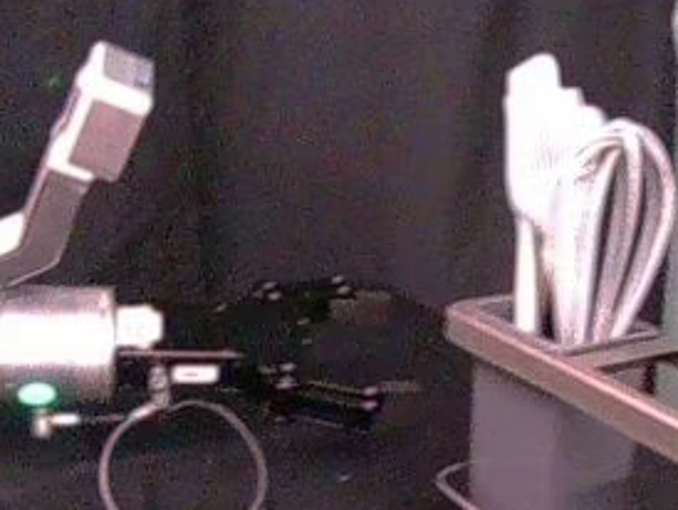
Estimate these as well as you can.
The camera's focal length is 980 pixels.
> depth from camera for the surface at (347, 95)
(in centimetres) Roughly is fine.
Estimated at 97 cm.
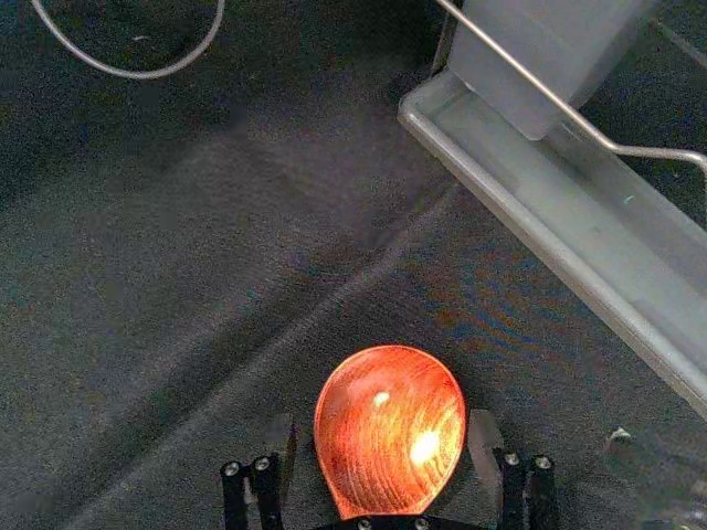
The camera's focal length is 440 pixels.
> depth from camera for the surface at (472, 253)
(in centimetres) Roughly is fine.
Estimated at 23 cm.
